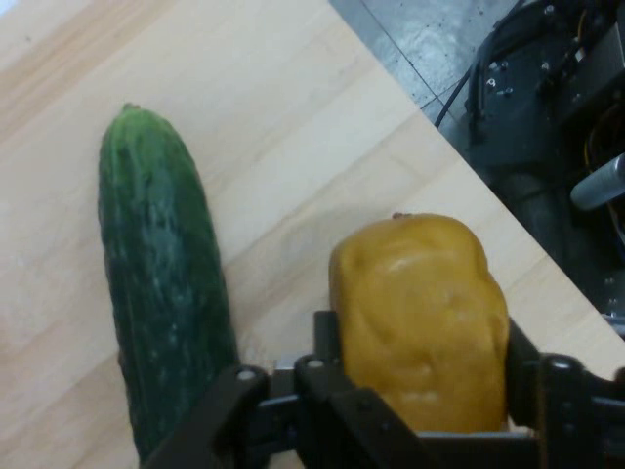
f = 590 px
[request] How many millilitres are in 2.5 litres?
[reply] There are 2,500 millilitres in 2.5 litres.
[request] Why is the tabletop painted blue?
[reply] It isn't; it's pale wood
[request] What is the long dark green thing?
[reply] A cucumber
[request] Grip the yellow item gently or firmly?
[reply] Gently
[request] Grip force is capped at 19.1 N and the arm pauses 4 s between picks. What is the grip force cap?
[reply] 19.1 N
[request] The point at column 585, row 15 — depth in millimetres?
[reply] 613 millimetres
